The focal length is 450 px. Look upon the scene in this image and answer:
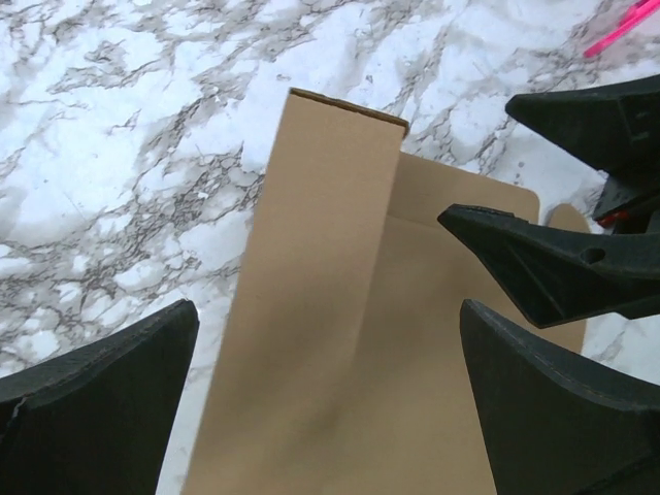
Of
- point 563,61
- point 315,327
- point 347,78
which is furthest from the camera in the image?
point 563,61

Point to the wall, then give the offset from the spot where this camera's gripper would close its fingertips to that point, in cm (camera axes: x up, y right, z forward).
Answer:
[319,309], offset (-0.8, -0.4, 5.7)

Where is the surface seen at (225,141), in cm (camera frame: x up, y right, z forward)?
(9.2, -9.0, 39.2)

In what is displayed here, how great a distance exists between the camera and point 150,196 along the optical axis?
0.381 meters

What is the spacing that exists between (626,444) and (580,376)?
21mm

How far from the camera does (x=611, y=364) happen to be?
41.3 centimetres

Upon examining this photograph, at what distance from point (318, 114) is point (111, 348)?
0.495ft

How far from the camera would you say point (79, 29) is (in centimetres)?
38.8

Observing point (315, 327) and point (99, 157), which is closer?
point (315, 327)

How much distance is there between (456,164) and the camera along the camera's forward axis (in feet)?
1.363

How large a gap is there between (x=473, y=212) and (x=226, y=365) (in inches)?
5.54

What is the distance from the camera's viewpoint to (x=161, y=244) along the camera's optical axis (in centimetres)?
37.7

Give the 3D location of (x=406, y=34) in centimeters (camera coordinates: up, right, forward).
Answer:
(20.3, 7.3, 42.3)

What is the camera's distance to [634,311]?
0.181m

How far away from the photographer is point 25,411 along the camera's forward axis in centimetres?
7.1

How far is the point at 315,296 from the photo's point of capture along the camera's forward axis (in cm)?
20.7

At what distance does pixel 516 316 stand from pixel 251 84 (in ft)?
1.049

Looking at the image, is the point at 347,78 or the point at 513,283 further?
the point at 347,78
